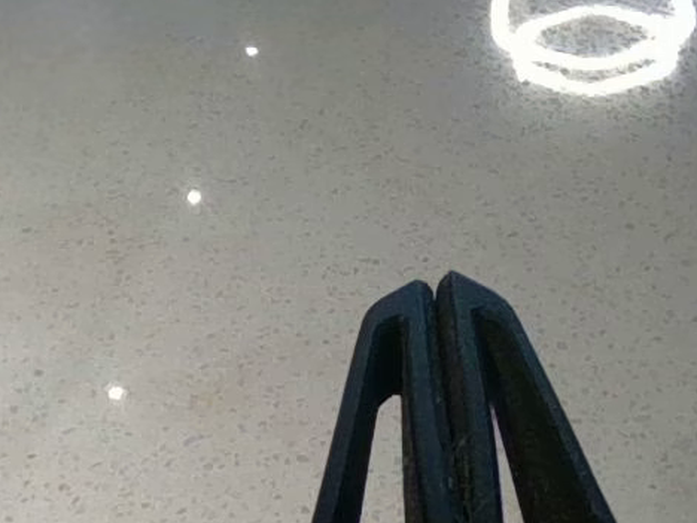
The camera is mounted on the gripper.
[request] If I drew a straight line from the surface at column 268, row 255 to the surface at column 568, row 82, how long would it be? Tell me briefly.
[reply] About 20.1 cm apart.
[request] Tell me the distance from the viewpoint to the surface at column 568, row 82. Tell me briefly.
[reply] Somewhere near 54.1 cm.
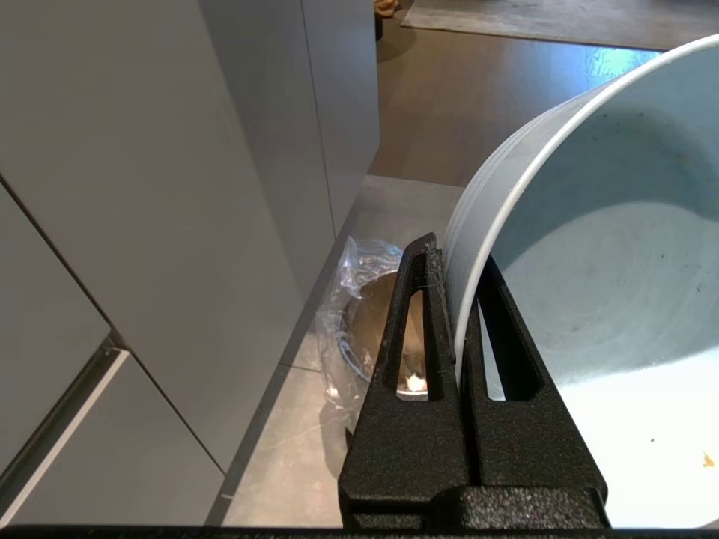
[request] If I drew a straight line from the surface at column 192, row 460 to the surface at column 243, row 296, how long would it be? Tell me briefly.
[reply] About 20.4 cm apart.
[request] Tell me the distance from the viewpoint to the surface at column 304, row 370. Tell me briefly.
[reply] Somewhere near 90.6 cm.
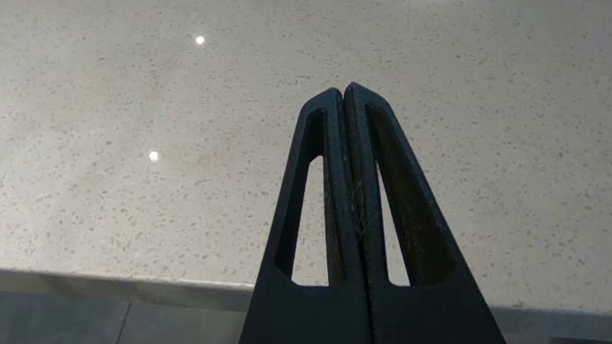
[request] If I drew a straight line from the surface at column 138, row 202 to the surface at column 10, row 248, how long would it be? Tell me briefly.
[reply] About 9.0 cm apart.
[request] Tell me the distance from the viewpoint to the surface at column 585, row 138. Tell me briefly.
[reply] Somewhere near 38.8 cm.
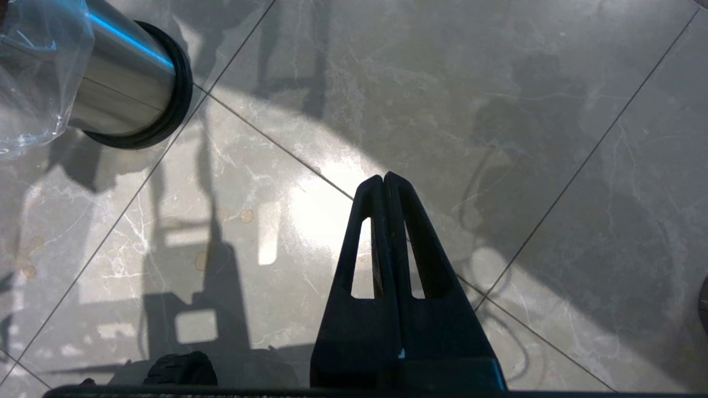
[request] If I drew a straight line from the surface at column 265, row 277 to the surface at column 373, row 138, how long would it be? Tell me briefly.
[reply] About 30.1 cm apart.
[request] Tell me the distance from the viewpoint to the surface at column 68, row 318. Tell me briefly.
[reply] Somewhere near 62.6 cm.
